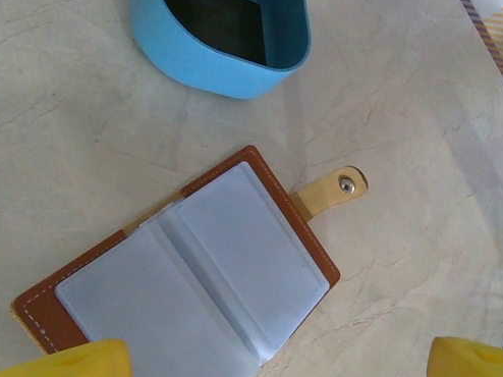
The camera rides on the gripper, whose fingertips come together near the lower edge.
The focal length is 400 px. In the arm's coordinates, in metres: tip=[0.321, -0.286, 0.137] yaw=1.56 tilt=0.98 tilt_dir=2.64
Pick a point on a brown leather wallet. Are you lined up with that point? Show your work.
Brown leather wallet: at (38, 309)
Going straight down, the gripper lands at: (140, 362)
Gap right in the picture ≈ -0.043 m
Gap up in the picture ≈ 0.019 m
Picture right, in the arm's axes = (cos(yaw), sin(yaw)) = (cos(1.56), sin(1.56)) = (0.011, 1.000)
Picture up, in the arm's axes = (-sin(yaw), cos(yaw)) = (-1.000, 0.011)
Move = gap right · picture right + gap up · picture up = -0.043 · (0.011, 1.000) + 0.019 · (-1.000, 0.011) = (-0.019, -0.043) m
New position = tip + move = (0.321, -0.286) + (-0.019, -0.043) = (0.302, -0.329) m
Length of the move = √((-0.019)² + (-0.043)²) = 0.047 m
Lined up (within 0.02 m)? 0.047 ≥ 0.02, so no
